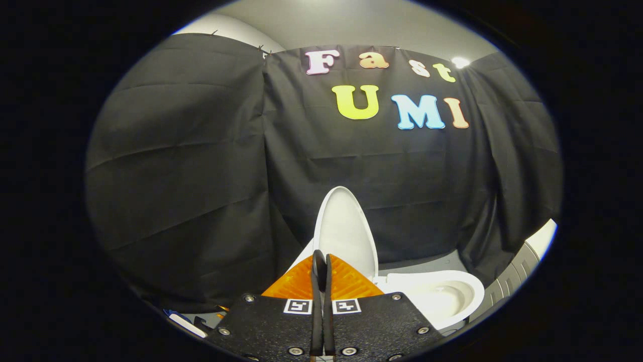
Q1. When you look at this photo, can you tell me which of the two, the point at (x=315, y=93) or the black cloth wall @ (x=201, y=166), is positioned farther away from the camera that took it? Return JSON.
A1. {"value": "point at (x=315, y=93)"}

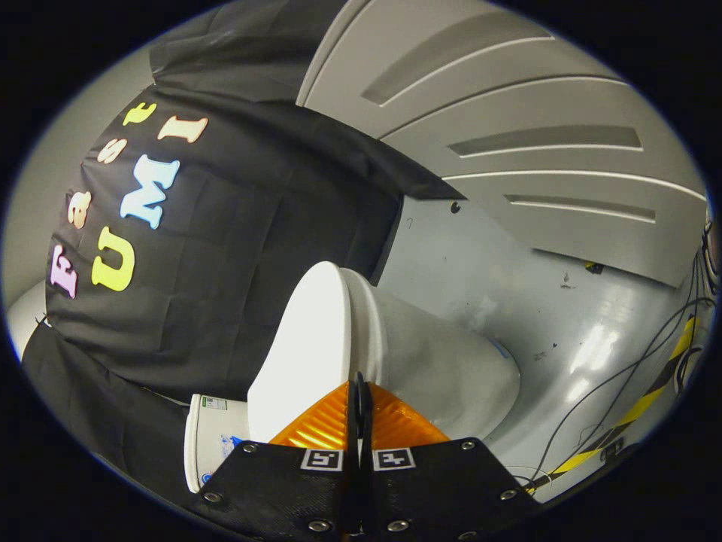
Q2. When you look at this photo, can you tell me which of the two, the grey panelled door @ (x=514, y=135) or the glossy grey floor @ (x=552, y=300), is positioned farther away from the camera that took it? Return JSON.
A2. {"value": "glossy grey floor"}

